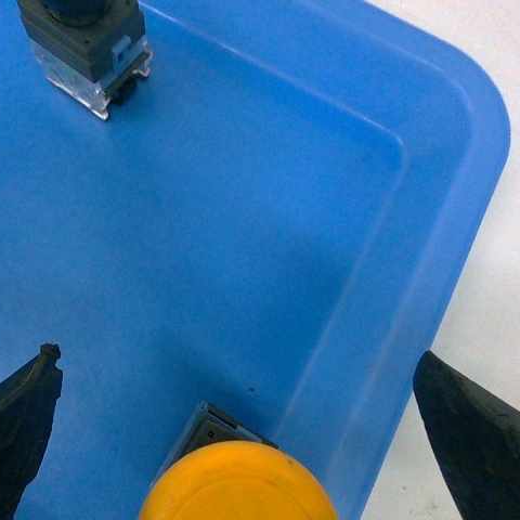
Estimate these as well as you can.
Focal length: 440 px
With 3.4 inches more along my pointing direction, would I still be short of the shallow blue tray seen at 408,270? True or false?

False.

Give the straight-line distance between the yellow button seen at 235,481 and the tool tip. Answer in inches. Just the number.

1.1

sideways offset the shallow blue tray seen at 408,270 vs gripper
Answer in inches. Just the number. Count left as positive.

-2.4

